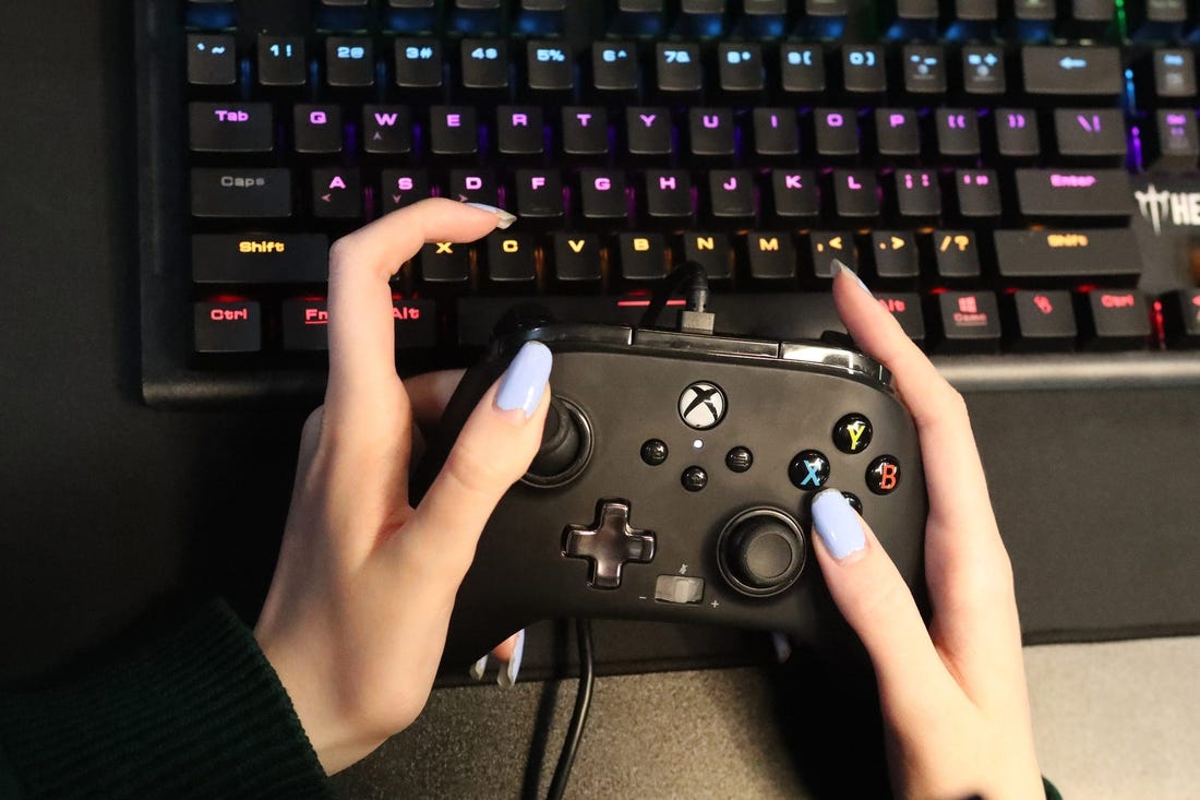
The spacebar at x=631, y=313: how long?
Roughly 11.8 cm.
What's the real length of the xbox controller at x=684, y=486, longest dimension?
Roughly 13.8 cm.
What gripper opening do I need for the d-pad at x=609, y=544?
Roughly 2.5 cm.
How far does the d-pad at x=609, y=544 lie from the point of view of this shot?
Roughly 37.9 cm.
